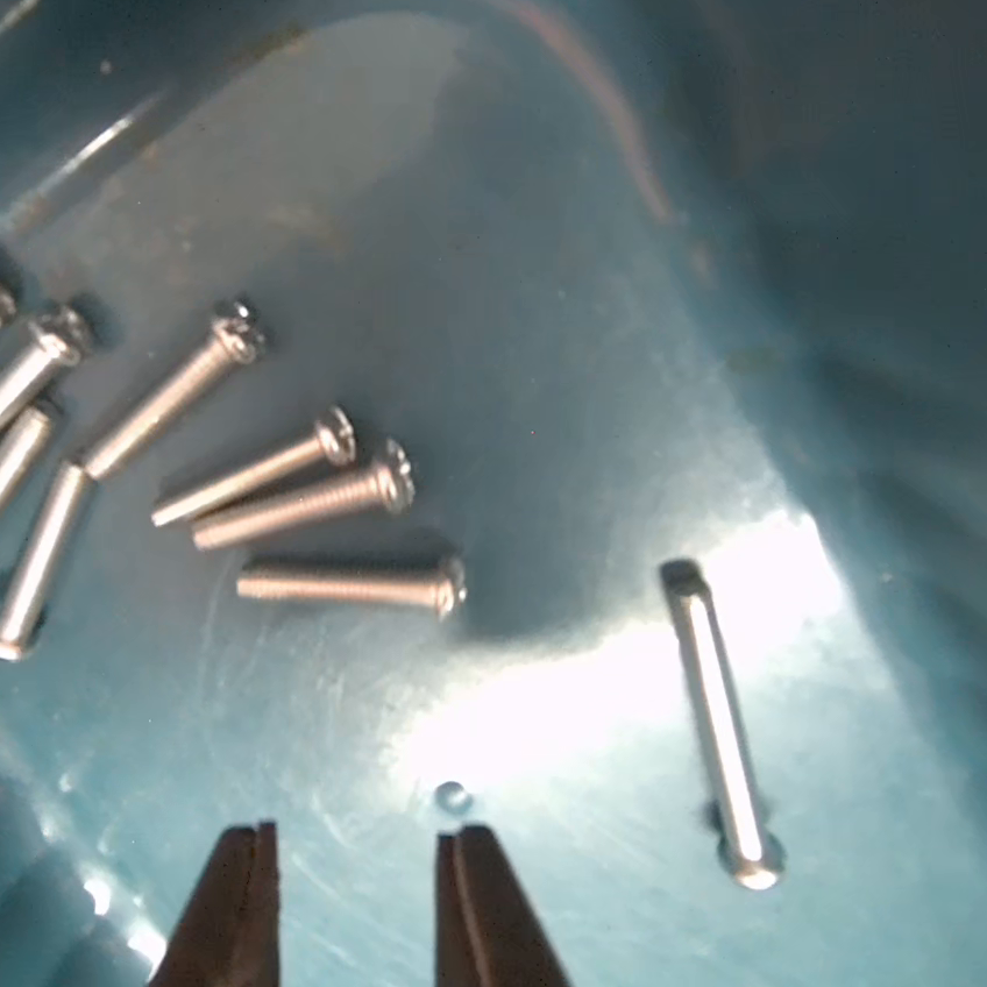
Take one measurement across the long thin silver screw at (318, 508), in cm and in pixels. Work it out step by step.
Actual size ≈ 3.2 cm
Edge pixels: (225, 548), (410, 469)
Size in pixels = sqrt((410 - 225)^2 + (548 - 469)^2) = 201 px
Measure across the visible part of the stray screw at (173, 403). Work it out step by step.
Actual size ≈ 3.2 cm
Edge pixels: (114, 471), (253, 314)
Size in pixels = sqrt((253 - 114)^2 + (471 - 314)^2) = 210 px
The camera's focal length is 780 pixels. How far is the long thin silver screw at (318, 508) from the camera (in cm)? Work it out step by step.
Distance = focal length * actual size / size in pixels = 780 * 3.2 / 201 = 12.4 cm
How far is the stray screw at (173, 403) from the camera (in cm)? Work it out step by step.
Distance = focal length * actual size / size in pixels = 780 * 3.2 / 210 = 11.9 cm
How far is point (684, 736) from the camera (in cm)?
11.8
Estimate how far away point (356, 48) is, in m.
0.10
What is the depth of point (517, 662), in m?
0.12
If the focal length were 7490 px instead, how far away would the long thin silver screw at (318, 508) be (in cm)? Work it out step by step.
Distance = focal length * actual size / size in pixels = 7490 * 3.2 / 201 = 119.2 cm
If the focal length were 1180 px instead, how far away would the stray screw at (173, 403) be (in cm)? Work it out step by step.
Distance = focal length * actual size / size in pixels = 1180 * 3.2 / 210 = 18.0 cm
